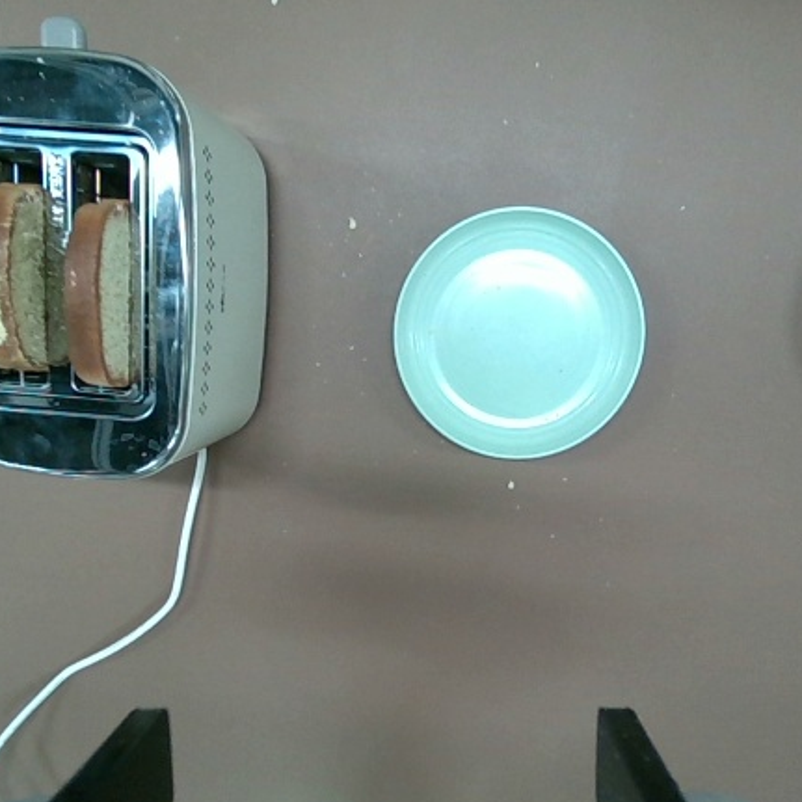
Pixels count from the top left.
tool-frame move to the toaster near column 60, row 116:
200 mm to the left, 230 mm up, 261 mm forward
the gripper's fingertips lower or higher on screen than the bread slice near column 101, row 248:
lower
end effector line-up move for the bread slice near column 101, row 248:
168 mm to the left, 151 mm up
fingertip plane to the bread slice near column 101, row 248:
234 mm
